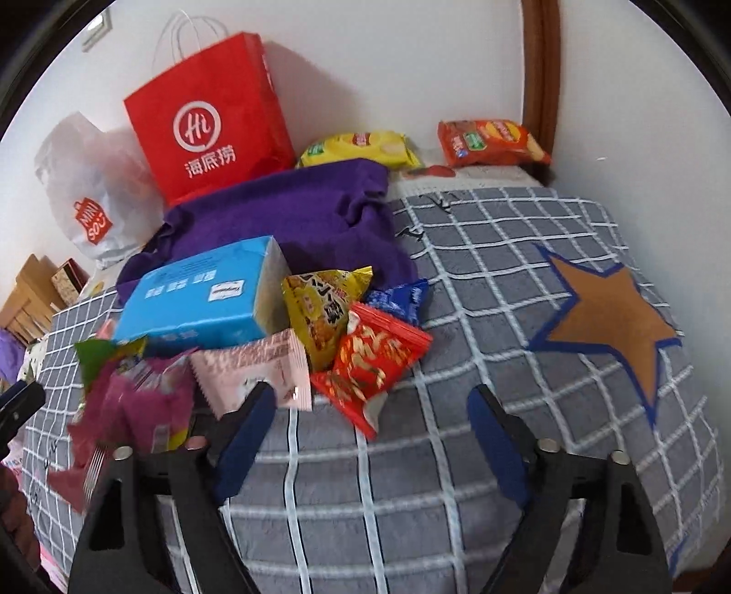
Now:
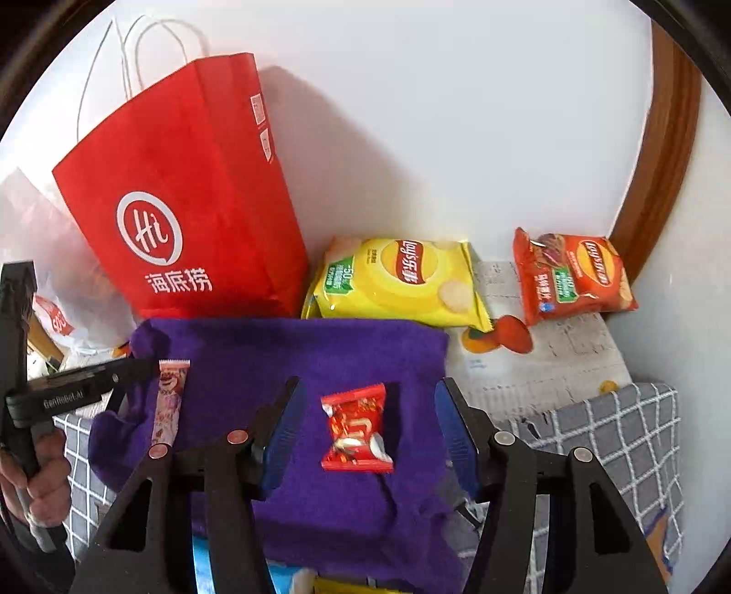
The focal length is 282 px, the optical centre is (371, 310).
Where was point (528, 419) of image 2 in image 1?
[450, 192]
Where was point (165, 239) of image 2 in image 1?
[208, 129]
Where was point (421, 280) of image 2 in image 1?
[368, 144]
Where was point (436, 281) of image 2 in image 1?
[378, 143]
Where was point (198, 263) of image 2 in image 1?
[229, 142]
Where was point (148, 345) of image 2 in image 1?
[178, 216]
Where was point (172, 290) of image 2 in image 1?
[204, 170]
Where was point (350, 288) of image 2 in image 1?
[323, 151]
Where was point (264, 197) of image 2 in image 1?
[270, 104]
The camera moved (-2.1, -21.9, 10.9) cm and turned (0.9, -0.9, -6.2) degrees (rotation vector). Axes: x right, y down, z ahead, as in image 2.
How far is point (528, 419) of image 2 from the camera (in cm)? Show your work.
Same point in image 1: (450, 192)
Lens distortion: too large to triangulate
Depth ≈ 20.1 cm
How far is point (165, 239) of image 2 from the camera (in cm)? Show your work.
Same point in image 1: (208, 129)
Lens distortion: too large to triangulate
Depth ≈ 19.6 cm
